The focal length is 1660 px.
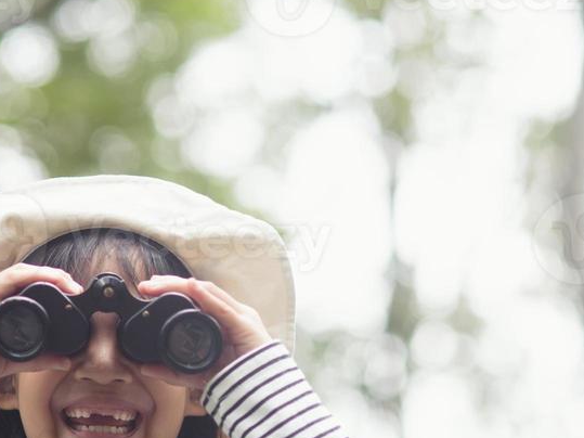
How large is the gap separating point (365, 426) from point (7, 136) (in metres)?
5.00

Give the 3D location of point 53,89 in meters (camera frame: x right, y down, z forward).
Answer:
(-1.38, -0.75, 9.72)

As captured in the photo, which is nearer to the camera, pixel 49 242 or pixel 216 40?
pixel 49 242

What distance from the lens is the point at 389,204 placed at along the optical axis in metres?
14.3

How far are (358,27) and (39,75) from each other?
370 cm

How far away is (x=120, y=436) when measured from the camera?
179 centimetres

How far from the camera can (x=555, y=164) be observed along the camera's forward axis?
46.2 feet

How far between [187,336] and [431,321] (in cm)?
1358

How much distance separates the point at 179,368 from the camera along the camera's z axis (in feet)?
5.42

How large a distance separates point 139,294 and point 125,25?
8.46 meters

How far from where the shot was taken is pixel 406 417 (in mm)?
13760

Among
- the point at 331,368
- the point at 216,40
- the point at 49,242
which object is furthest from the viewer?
the point at 331,368

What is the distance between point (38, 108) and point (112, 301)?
325 inches

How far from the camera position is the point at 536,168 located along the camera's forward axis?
14.7m

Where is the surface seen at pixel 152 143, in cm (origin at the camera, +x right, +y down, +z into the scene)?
(-84, -45, 1007)

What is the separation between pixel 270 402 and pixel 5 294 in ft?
0.94

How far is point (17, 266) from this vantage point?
1.69 metres

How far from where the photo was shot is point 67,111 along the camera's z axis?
9.73m

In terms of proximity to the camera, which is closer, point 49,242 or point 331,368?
point 49,242

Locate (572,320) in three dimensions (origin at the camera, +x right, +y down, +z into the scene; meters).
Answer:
(2.70, 0.97, 15.86)

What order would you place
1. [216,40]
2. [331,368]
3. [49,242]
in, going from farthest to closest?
[331,368], [216,40], [49,242]

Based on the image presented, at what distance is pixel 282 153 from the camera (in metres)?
13.6
